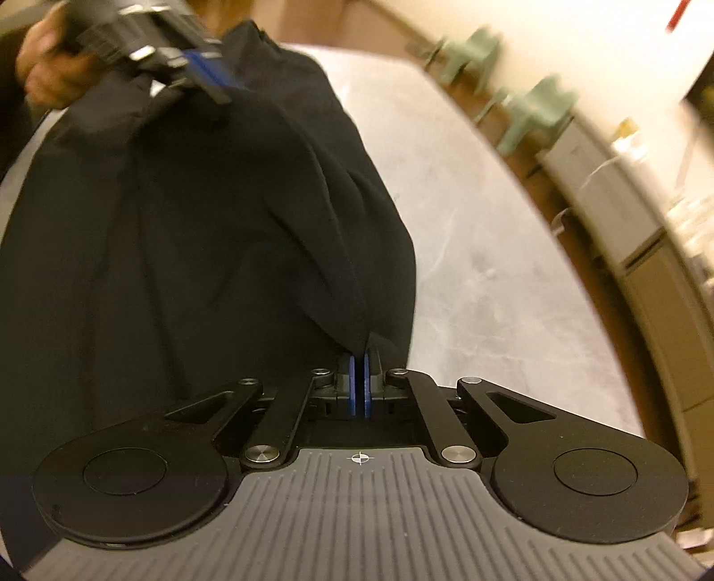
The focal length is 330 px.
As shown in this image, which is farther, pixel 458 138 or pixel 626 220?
pixel 626 220

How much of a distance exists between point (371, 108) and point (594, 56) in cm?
166.0

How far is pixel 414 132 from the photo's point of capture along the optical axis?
16.42 inches

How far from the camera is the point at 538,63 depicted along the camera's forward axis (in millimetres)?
1456

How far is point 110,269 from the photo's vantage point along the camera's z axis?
0.511 feet

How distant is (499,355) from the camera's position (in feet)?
0.840

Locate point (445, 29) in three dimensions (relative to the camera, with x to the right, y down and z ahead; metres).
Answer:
(0.670, -2.130, 2.112)

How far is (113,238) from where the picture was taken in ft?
0.531

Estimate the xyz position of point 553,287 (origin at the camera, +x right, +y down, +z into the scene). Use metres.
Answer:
(0.209, 0.002, 0.328)

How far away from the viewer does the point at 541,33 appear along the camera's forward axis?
135.5 cm

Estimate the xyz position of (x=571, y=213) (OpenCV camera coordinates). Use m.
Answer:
(0.929, -0.324, 1.269)

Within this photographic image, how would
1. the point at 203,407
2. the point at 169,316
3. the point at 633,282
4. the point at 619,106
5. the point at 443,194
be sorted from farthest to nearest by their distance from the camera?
the point at 619,106, the point at 633,282, the point at 443,194, the point at 169,316, the point at 203,407

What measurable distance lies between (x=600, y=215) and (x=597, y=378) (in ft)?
3.532

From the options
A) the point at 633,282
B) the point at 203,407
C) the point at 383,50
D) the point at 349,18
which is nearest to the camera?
the point at 203,407

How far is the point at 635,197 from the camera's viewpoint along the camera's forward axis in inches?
34.82

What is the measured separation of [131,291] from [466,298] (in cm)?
25.2

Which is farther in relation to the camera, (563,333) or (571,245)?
(571,245)

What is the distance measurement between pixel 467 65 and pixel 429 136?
193.3 cm

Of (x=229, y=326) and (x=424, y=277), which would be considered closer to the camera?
(x=229, y=326)

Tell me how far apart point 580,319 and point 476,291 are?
0.149 metres

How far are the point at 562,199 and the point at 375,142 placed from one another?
1.379 meters

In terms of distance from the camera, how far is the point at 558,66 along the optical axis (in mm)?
1333

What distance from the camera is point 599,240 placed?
105.3cm
